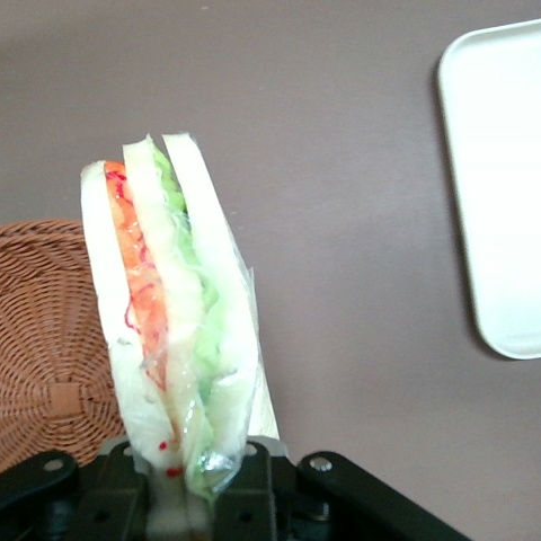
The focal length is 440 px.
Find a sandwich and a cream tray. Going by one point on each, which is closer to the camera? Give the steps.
Sandwich: pixel (167, 310), depth ≈ 13.0 cm
Cream tray: pixel (523, 169), depth ≈ 35.0 cm
Compare the depths: 13.0 < 35.0
Answer: sandwich
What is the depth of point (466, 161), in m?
0.35
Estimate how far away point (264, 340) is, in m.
0.37
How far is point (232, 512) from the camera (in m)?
0.09
